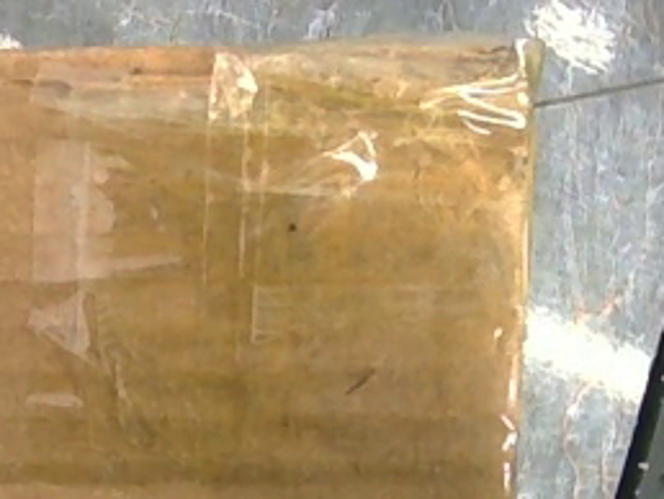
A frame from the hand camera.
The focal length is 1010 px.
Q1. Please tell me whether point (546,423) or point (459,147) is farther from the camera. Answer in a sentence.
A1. Of point (546,423) and point (459,147), the one farther from the camera is point (546,423).

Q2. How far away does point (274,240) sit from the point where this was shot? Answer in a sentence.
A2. Looking through the camera, point (274,240) is about 0.082 m away.

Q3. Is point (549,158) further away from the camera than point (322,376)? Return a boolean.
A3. true

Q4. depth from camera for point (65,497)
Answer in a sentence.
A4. In this image, the depth of point (65,497) is roughly 0.082 m.

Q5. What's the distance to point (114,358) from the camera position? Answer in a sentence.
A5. Measured from the camera, point (114,358) is 0.082 m away.

